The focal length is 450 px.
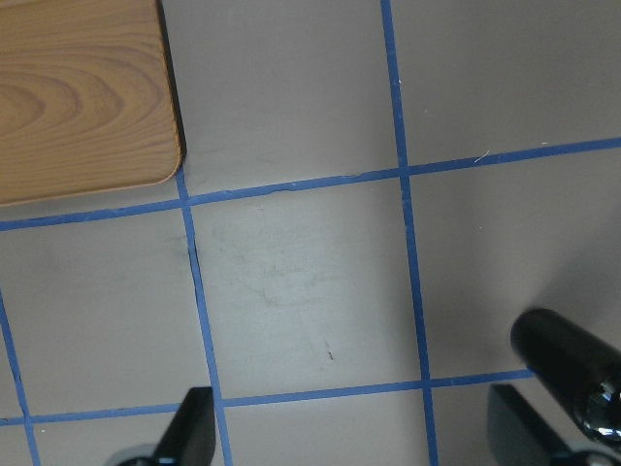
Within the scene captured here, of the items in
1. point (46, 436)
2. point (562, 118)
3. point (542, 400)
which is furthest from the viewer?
point (46, 436)

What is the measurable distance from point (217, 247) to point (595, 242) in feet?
1.33

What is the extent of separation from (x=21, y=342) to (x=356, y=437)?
1.353ft

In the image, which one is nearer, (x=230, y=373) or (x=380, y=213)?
(x=380, y=213)

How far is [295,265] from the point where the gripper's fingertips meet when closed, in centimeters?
34.0

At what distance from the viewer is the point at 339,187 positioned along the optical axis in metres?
0.48

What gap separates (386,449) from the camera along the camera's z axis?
51.9 centimetres

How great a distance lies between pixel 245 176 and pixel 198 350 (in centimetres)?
20.9

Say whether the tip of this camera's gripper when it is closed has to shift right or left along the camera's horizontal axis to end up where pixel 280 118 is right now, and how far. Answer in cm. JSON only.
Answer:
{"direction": "left", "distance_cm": 4.8}

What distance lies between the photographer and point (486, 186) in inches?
18.60

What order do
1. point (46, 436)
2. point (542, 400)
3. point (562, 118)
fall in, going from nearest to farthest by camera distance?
point (562, 118) → point (542, 400) → point (46, 436)

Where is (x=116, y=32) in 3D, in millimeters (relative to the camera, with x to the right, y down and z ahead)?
(-210, -212, 474)

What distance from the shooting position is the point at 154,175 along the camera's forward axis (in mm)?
492

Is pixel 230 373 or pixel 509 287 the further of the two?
pixel 230 373

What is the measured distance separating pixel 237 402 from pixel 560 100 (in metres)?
0.48

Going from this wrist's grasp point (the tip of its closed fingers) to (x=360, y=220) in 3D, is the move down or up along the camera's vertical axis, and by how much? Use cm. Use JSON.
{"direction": "up", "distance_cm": 7.1}

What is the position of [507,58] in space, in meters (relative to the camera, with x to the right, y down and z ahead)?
(0.196, -0.176, 0.454)

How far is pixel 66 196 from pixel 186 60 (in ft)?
0.65

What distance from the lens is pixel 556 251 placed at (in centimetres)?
47.7

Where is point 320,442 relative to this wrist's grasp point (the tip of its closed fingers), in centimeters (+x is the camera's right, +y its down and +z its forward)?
(-0.5, 18.7, 36.3)

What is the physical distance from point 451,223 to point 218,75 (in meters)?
0.29

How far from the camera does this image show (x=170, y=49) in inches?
18.77

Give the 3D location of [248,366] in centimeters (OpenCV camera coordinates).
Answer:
(-7.6, 15.5, 51.8)

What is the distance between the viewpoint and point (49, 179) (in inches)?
19.75

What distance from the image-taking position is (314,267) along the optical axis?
497mm

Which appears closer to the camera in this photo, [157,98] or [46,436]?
[157,98]

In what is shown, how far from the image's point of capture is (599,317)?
0.48 meters
